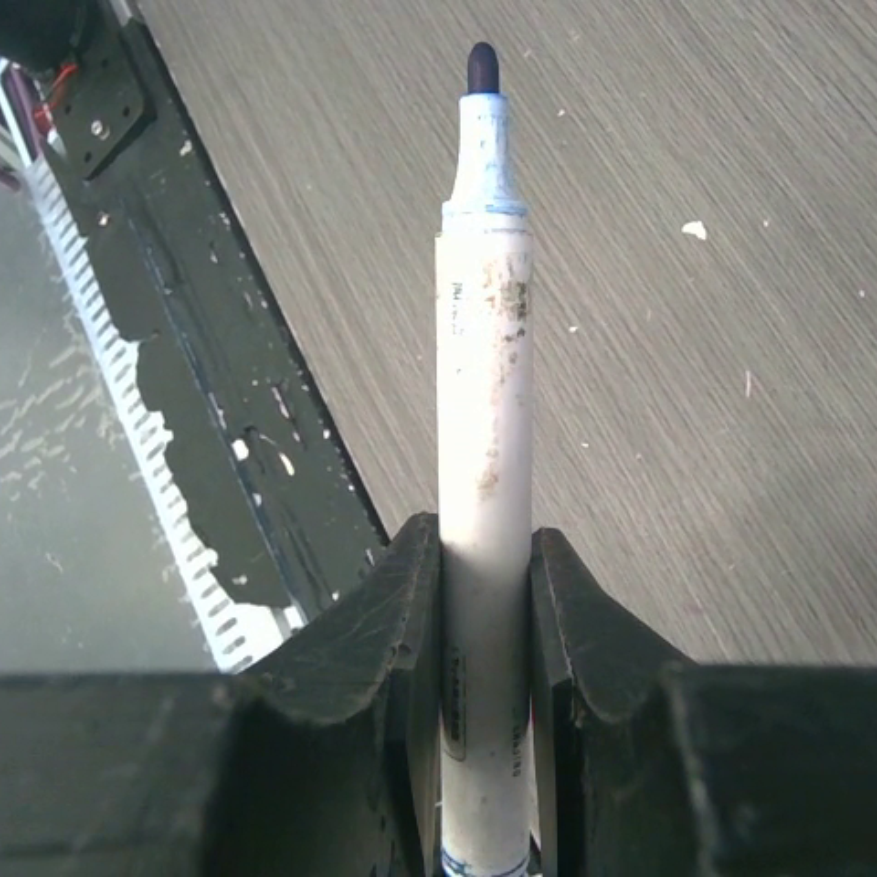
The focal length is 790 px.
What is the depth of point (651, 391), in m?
0.32
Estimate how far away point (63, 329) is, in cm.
49.1
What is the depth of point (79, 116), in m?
0.48
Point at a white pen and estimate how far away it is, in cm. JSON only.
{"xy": [483, 242], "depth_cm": 11.3}
